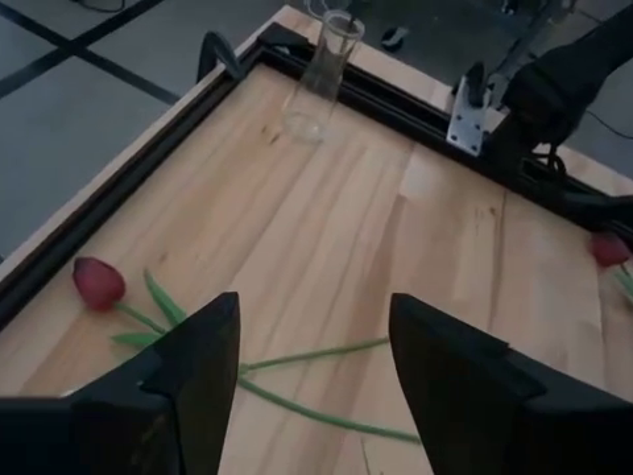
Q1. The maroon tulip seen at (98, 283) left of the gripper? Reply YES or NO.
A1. YES.

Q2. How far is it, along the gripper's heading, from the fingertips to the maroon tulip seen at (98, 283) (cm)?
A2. 20.7cm.

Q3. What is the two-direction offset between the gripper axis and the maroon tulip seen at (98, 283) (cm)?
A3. Left: 15.6cm, down: 9.0cm.

